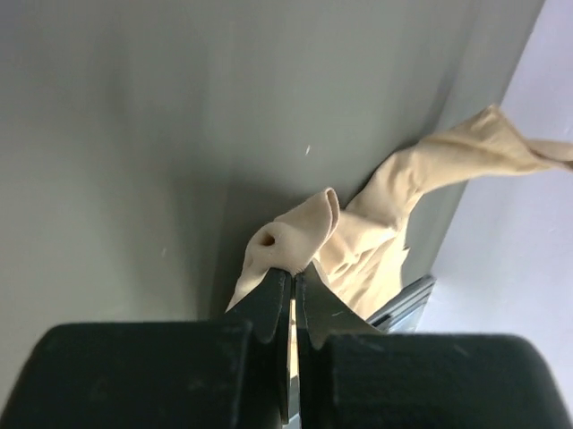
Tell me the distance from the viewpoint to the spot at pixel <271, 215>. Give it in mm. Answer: 330 mm
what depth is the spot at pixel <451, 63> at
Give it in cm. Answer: 44.8 cm
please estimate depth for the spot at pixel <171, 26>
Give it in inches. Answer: 7.7 in
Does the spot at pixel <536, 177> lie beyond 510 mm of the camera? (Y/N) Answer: Y
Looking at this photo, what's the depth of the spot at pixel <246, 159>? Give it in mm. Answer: 278 mm
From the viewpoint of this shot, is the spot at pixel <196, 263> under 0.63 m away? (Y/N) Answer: Y
